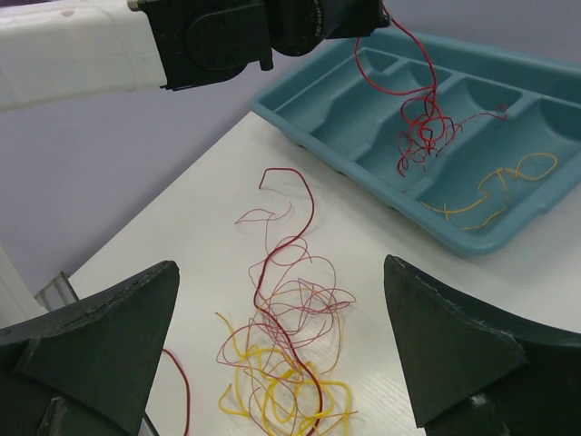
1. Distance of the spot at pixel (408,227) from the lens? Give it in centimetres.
48.9 cm
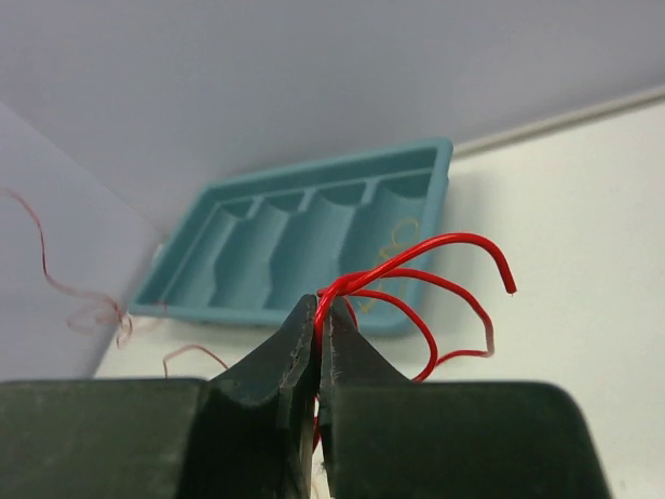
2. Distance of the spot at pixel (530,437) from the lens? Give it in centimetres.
3.1 cm
